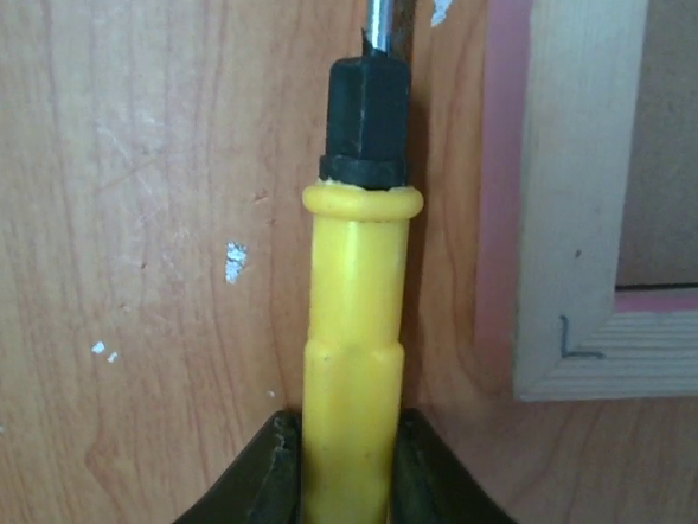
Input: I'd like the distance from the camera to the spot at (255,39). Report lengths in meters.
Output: 0.078 m.
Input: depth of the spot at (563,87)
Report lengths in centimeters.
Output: 6.5 cm.
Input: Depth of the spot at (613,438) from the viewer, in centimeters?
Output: 9.8 cm.
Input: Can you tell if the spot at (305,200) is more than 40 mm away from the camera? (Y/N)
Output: Y.
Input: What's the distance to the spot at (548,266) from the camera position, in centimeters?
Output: 6.9 cm.
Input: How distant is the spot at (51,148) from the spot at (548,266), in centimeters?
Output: 8.6 cm.
